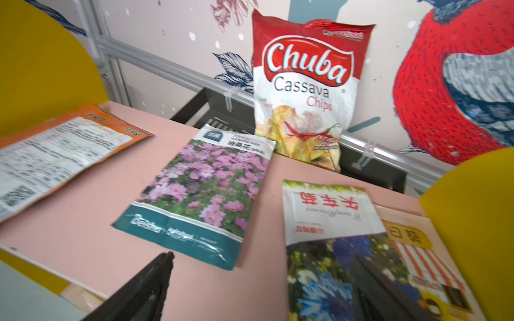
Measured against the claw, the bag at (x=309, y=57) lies right.
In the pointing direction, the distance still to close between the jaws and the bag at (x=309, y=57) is 23 centimeters.
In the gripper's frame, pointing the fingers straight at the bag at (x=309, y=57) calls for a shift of 7 centimeters right and 9 centimeters up.
